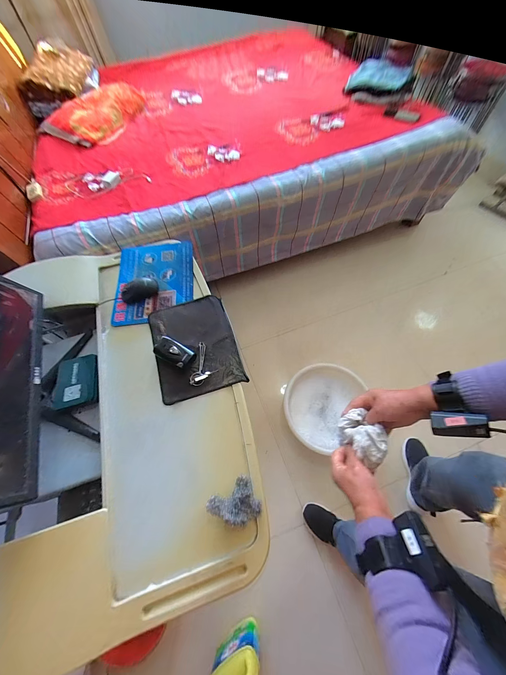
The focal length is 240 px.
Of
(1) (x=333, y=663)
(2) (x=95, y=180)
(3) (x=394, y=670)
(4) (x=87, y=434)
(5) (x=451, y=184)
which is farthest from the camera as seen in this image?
(5) (x=451, y=184)

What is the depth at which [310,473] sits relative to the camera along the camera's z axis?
1061 mm

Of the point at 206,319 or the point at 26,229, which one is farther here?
the point at 26,229

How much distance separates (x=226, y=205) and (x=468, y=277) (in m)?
1.369

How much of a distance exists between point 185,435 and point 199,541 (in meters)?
0.194

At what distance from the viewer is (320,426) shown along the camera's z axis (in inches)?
41.02

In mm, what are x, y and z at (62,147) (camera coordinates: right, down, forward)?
(-953, -950, 1201)

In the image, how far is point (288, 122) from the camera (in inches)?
47.71

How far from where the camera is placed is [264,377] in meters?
1.225

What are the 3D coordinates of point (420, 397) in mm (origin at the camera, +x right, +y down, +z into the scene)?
(294, 106, 422)

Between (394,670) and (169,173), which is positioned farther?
(169,173)

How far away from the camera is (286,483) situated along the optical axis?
1.038 meters

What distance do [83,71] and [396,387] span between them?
2376 mm

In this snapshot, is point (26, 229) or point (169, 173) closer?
point (26, 229)

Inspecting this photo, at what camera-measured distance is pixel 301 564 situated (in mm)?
883

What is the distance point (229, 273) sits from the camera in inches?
53.10

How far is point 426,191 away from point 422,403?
1.366 metres

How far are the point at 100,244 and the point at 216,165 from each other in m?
0.607

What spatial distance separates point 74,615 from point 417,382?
4.659 ft

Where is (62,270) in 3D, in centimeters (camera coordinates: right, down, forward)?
(-50.0, -17.5, 63.0)

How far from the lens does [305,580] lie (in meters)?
0.864

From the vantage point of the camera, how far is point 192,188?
41.27 inches

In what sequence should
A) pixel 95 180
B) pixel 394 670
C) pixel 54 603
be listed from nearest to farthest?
pixel 394 670, pixel 54 603, pixel 95 180
